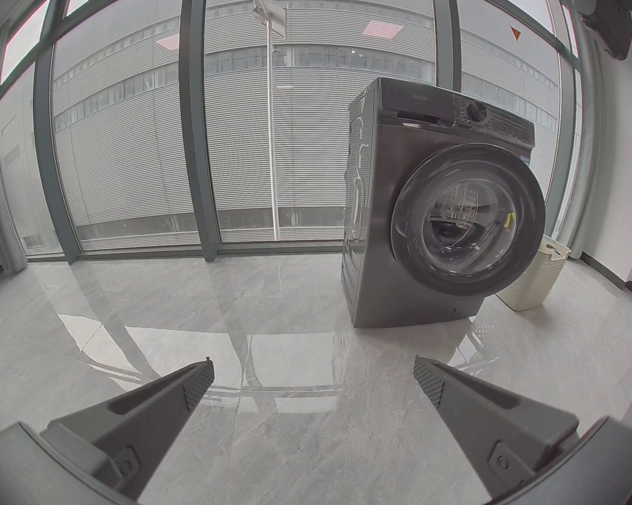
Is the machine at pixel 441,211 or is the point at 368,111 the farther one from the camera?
The machine at pixel 441,211
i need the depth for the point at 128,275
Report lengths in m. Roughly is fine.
Around 1.08 m
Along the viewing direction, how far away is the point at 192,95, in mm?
Around 853 mm
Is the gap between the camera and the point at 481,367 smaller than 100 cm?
Yep
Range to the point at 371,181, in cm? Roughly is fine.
Around 54 cm
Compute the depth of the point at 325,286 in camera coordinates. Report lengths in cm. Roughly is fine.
Around 107 cm
